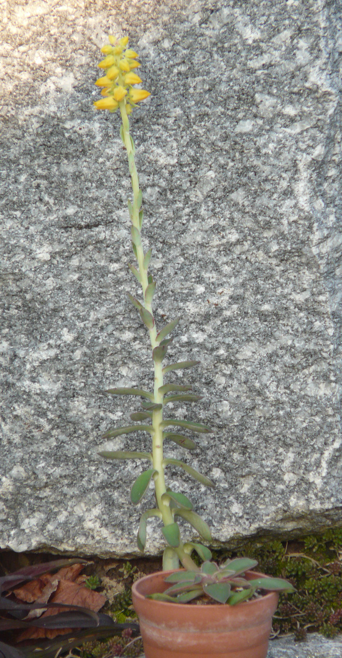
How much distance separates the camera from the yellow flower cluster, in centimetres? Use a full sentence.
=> The range from the camera to the yellow flower cluster is 37.3 centimeters.
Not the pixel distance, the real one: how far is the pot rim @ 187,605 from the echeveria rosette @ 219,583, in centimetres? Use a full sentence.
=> The Euclidean distance from the pot rim @ 187,605 to the echeveria rosette @ 219,583 measures 2.0 centimeters.
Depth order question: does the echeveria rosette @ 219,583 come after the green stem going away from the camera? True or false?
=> False
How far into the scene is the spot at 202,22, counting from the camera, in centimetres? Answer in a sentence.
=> The camera's distance to the spot at 202,22 comes out to 44.9 centimeters.
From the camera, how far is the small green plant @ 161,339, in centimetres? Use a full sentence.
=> The range from the camera to the small green plant @ 161,339 is 38.3 centimeters.
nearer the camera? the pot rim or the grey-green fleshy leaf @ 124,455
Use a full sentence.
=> Comparing the pot rim with the grey-green fleshy leaf @ 124,455, the nearer to the camera is the pot rim.
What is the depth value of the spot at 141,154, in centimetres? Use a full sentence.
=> The range from the camera to the spot at 141,154 is 45.5 centimeters.
